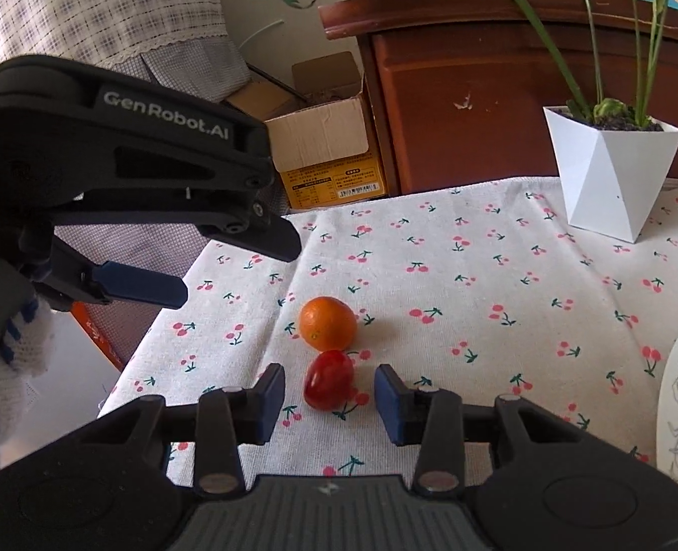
estimated 3D distance, the small orange at 328,323 to the red tomato at 329,379 - 31 millimetres
the white faceted plant pot at 609,174 range from camera - 190 millimetres
the cherry-print cloth at 509,269 observed depth - 219 millimetres
distance from camera to the small orange at 328,323 - 181 millimetres
measured depth of the red tomato at 329,379 - 161 millimetres
